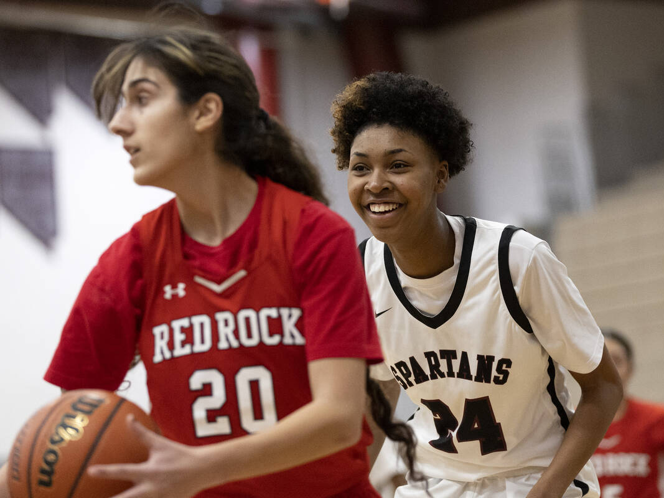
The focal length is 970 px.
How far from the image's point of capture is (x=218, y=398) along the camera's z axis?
2.08 m

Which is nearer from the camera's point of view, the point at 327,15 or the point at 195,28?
the point at 195,28

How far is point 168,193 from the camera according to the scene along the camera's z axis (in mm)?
10761

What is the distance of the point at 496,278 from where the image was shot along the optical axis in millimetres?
2659

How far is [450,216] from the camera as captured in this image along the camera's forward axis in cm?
290

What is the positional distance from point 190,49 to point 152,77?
0.37 ft

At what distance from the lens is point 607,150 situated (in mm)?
12002

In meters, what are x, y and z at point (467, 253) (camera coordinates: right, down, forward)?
(0.38, 0.01, 2.73)

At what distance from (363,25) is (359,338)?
12.1m

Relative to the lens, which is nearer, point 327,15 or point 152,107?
point 152,107

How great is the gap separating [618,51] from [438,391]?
1206 centimetres

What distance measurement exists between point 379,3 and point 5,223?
596 cm

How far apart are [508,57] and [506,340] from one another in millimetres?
12194

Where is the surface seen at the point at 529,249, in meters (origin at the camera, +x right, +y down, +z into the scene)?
(0.54, 0.00, 2.63)

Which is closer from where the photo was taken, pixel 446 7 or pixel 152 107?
pixel 152 107

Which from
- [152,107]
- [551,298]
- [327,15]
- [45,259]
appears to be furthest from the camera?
[327,15]

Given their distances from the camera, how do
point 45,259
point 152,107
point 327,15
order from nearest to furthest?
1. point 152,107
2. point 45,259
3. point 327,15

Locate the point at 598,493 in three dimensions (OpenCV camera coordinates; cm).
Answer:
(78, 72, 284)

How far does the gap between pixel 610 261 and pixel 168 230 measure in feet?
29.9

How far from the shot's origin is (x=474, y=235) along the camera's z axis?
277cm

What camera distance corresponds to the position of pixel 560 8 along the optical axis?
13557 mm

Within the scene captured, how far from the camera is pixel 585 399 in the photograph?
268cm

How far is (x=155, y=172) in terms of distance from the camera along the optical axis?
2108 millimetres
